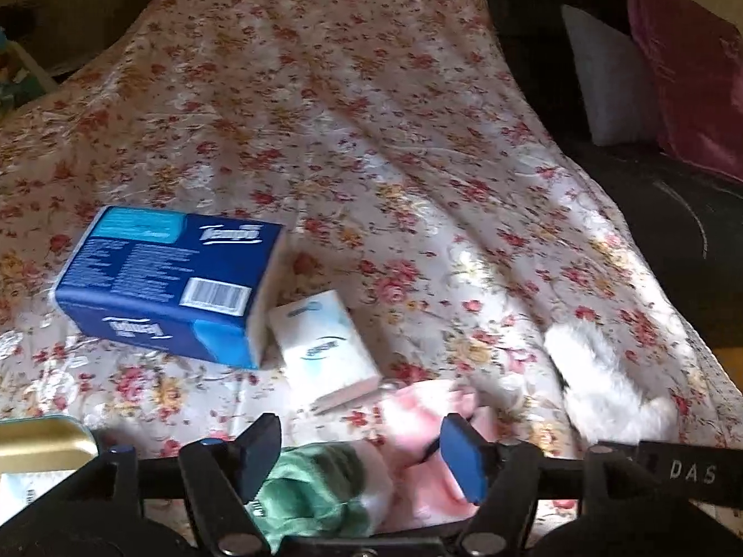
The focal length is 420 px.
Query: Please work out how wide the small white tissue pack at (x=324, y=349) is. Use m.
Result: 0.051 metres
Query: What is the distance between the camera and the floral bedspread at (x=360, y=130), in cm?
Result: 48.5 centimetres
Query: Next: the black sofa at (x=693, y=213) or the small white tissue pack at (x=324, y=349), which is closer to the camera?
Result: The small white tissue pack
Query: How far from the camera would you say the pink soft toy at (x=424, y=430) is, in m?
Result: 0.234 metres
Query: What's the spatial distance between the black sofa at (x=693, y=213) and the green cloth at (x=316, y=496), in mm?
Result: 791 millimetres
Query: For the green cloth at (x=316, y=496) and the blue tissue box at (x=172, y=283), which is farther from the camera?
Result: The blue tissue box
